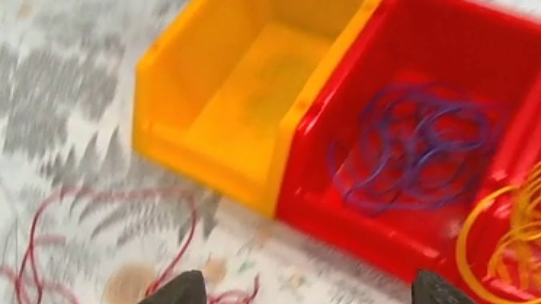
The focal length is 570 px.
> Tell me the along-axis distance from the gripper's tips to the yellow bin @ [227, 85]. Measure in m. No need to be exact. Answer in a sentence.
The yellow bin @ [227, 85] is 0.29 m ahead.
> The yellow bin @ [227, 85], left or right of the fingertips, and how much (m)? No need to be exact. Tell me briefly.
Something like 0.07 m left.
